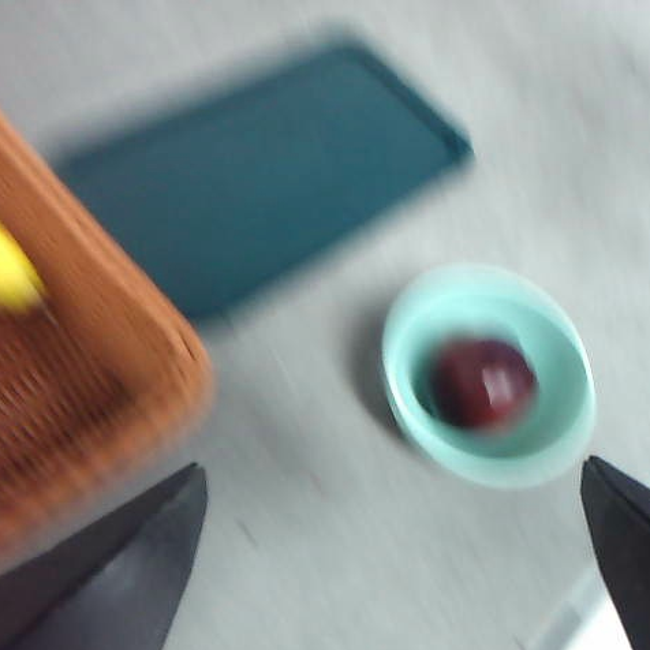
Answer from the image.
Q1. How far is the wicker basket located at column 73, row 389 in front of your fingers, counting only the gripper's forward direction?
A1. Something like 18.8 cm.

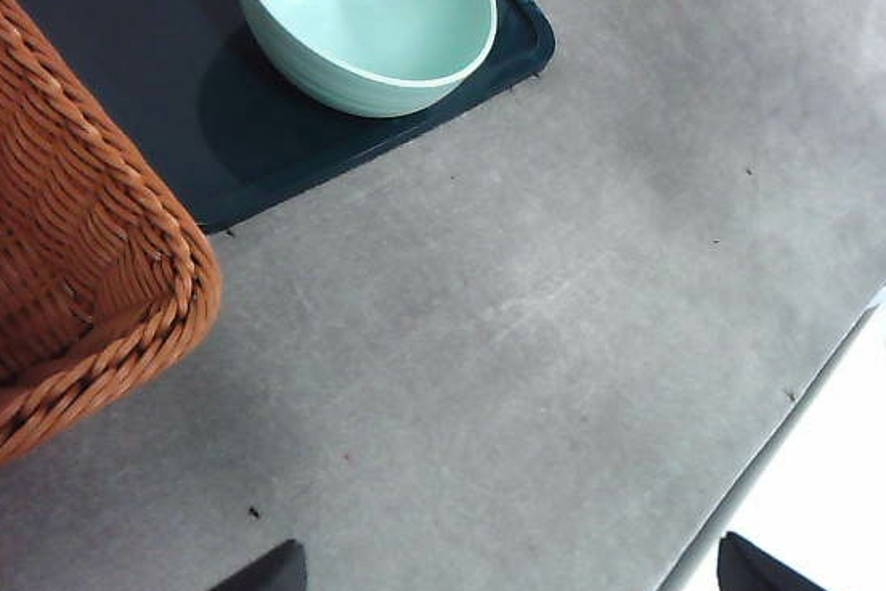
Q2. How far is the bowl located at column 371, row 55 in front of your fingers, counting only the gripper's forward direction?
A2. Something like 31.1 cm.

